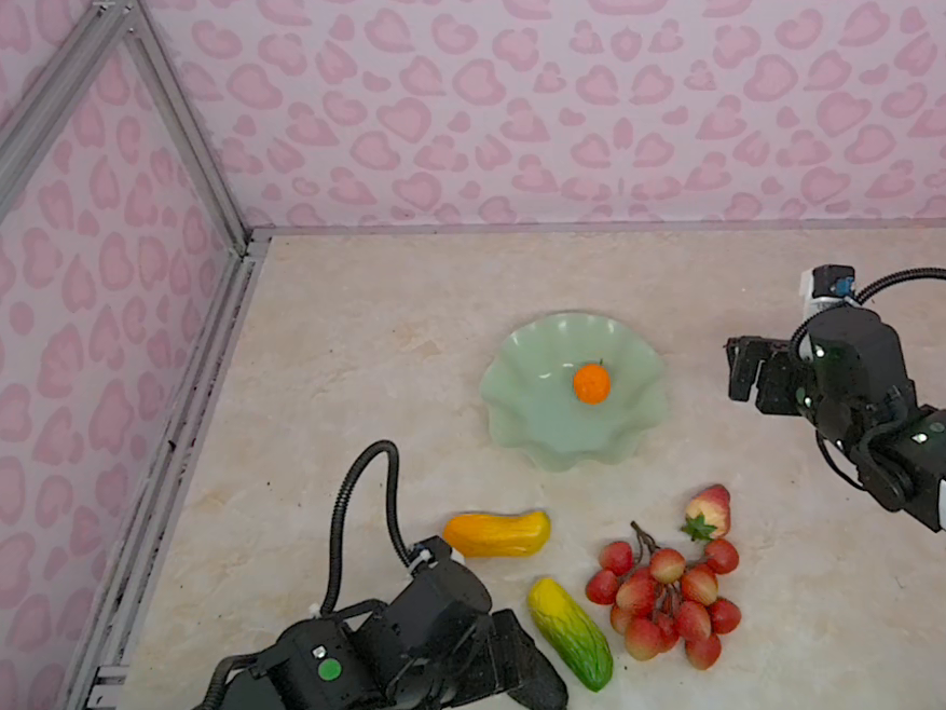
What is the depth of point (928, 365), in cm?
107.5
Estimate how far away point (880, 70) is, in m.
1.069
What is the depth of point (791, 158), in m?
1.178
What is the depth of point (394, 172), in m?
1.192
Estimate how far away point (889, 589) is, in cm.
88.3
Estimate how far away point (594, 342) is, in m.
1.040
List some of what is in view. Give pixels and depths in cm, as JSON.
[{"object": "red fake strawberry", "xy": [708, 511], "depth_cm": 89.0}]
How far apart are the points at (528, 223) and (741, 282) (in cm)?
34.2
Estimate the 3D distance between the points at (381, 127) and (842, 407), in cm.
76.2
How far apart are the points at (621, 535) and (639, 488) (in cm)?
6.2
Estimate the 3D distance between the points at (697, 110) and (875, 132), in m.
0.260
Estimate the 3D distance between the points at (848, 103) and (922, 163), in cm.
17.5
